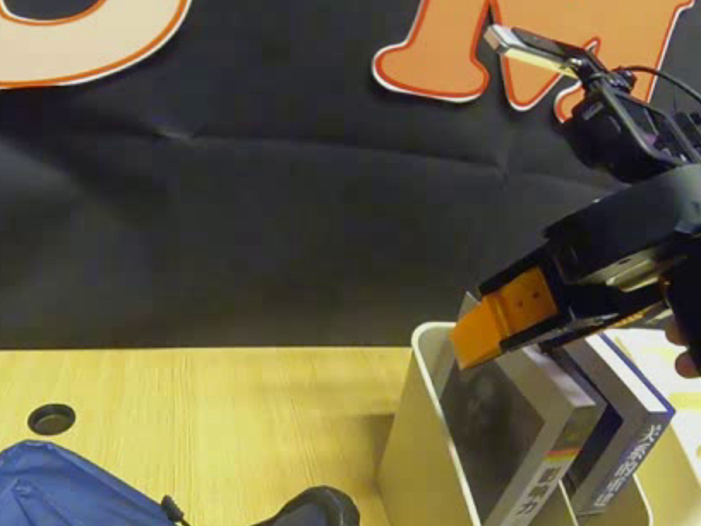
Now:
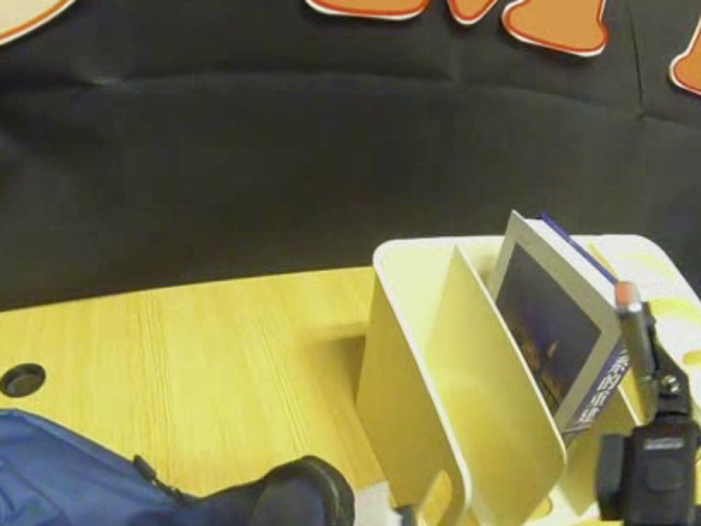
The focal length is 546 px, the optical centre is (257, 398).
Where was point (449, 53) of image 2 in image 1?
[501, 139]
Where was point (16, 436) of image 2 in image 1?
[47, 466]
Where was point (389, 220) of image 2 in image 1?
[428, 302]
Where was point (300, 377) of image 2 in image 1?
[325, 450]
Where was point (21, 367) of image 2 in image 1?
[51, 406]
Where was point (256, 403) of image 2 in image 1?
[279, 471]
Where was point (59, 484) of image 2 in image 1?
[85, 516]
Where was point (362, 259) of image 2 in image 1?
[398, 339]
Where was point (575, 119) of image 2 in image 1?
hidden
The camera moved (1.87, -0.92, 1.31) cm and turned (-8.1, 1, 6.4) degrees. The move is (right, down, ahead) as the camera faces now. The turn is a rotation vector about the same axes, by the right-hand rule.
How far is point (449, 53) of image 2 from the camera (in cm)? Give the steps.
Same point in image 1: (501, 139)
Lens distortion: too large to triangulate
Estimated depth ≈ 43.2 cm
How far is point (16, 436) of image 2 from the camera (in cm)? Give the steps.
Same point in image 1: (47, 466)
Lens distortion: too large to triangulate
Estimated depth ≈ 38.9 cm
